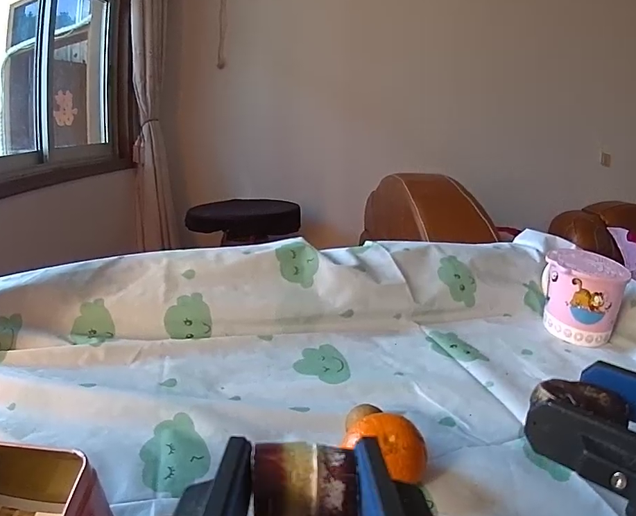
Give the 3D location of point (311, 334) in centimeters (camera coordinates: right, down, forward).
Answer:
(-0.6, 7.0, 38.2)

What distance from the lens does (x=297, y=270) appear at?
42.7 centimetres

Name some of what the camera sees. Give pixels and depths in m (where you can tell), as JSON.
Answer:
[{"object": "short brown banded cylinder", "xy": [304, 508], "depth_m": 0.091}, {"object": "table", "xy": [244, 353], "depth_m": 0.344}, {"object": "pink cartoon cup", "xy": [584, 298], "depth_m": 0.374}, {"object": "orange", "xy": [394, 450]}, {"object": "small brown fruit", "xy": [361, 415]}]

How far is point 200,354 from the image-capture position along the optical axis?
33.7 centimetres

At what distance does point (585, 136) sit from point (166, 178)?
262.7cm

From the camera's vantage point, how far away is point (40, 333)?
1.074 ft

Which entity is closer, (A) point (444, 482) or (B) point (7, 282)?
(A) point (444, 482)

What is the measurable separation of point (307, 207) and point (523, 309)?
2180mm

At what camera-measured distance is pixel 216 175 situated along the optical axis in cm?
254.7

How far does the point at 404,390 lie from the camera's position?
295mm

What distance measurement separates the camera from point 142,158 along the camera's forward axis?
2.179m

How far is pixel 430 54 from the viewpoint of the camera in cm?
229.4

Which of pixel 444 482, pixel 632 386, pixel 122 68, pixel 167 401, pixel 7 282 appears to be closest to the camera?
pixel 632 386

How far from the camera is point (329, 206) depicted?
8.451 feet

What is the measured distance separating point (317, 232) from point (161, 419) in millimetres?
2388

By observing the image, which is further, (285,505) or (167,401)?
(167,401)

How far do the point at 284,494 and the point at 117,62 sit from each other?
2.483 meters

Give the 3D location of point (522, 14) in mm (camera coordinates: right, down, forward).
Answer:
(1281, -1630, 2162)
